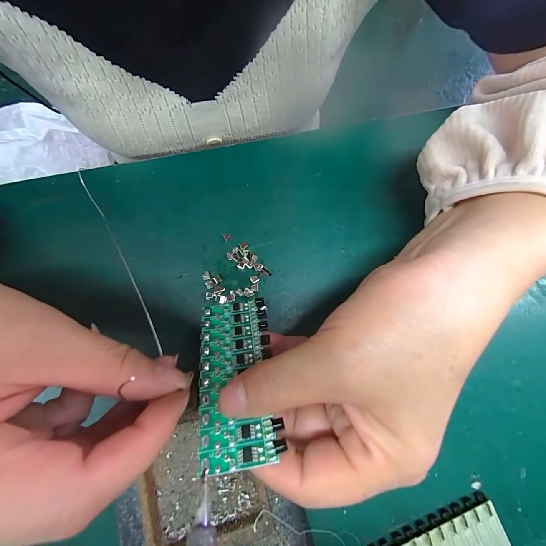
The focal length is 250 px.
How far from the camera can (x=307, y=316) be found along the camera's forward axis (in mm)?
175

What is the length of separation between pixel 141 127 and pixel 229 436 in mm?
243

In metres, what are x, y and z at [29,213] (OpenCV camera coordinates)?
(-0.190, -0.046, 0.197)

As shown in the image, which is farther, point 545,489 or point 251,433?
point 545,489

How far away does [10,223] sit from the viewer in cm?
19.3

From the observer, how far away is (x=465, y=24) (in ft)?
0.583

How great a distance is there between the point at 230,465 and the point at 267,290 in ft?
0.348

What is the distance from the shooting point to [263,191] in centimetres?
20.3

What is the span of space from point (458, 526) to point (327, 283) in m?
0.159

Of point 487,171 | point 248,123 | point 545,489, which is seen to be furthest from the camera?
point 248,123

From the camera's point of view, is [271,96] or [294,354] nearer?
[294,354]

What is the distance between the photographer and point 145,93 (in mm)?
196

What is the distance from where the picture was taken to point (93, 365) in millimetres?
95

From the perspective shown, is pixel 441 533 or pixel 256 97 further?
pixel 256 97

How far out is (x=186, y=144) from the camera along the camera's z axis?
9.50 inches

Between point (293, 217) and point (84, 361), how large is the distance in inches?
6.10

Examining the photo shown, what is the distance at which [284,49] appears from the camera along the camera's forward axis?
7.36 inches

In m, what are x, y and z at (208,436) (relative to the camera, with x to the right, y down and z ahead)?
(-0.027, 0.069, 0.107)

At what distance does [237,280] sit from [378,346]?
119 millimetres

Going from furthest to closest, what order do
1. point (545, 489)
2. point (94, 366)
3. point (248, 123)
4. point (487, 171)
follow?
point (248, 123)
point (545, 489)
point (487, 171)
point (94, 366)

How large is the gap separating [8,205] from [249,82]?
0.690 feet

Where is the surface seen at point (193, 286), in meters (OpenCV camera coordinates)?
(-0.059, 0.010, 0.185)

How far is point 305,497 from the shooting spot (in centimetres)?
9.6
